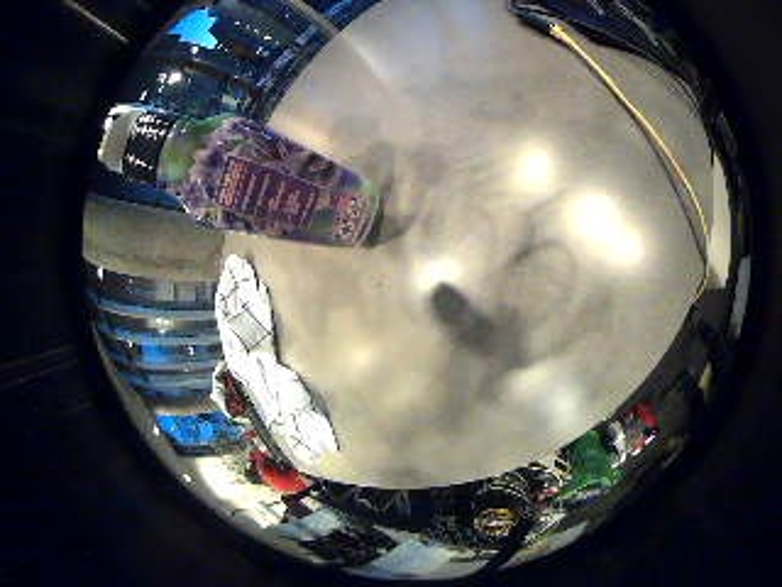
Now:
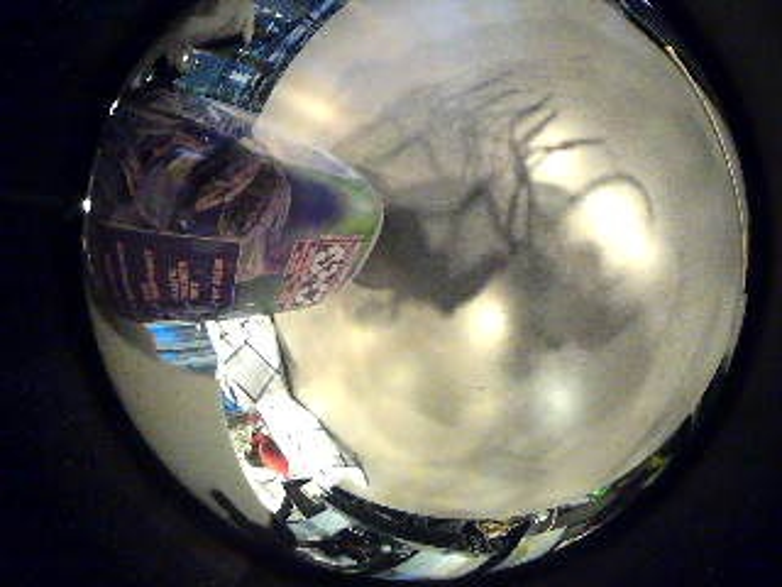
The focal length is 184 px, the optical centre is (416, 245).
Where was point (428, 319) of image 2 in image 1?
[354, 248]
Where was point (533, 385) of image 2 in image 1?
[406, 277]
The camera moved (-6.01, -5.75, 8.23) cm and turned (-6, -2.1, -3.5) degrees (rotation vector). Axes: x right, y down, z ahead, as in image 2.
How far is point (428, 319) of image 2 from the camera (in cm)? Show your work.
Match in image 1: (354, 248)
Lens distortion: small
Without the rotation = (354, 248) rotated by (6, 2.1, 3.5) degrees = (362, 225)
Parallax in y = 225 - 319 = -94 px
Pixels from centre = 225 - 245 = -20 px
Depth = (focal length · move down - pixels from centre · move ahead) / parallax = (184 · (-5.75) - (-20) · 8.23) / (-94) = (-1058 - (-164.6)) / (-94) = -893.4 / (-94) = 9.5 cm
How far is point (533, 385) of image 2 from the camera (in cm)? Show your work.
Match in image 1: (406, 277)
Lens distortion: too large to triangulate
Depth ≈ 6.4 cm
